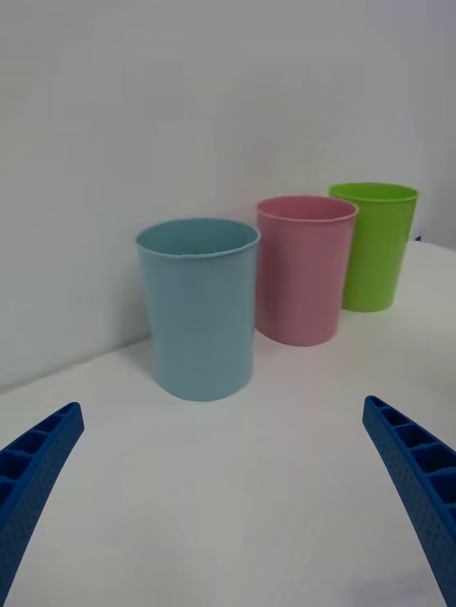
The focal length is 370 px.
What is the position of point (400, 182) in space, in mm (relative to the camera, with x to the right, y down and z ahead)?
(438, -310, 935)

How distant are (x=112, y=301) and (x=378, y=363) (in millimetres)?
444

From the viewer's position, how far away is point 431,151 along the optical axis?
960 millimetres

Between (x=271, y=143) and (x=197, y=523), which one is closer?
(x=197, y=523)

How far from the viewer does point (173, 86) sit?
1.765 ft

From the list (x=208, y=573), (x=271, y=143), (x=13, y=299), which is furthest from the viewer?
(x=271, y=143)

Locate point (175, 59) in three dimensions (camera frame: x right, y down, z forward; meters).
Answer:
(-0.073, -0.351, 0.526)

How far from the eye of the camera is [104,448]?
46.8cm

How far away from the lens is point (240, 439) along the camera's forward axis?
1.550ft

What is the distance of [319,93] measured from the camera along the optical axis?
0.686 metres

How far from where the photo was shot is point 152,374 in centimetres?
59.5

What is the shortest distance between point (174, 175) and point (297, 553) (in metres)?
0.523

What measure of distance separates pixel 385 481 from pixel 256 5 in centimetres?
68.4

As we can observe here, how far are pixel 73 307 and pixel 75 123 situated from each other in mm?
263

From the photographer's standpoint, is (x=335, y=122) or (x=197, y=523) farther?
(x=335, y=122)

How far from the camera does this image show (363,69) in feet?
2.371

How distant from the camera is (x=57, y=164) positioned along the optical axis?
491 millimetres

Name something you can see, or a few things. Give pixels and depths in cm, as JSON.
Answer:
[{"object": "light blue bin", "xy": [198, 309], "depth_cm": 45.9}]
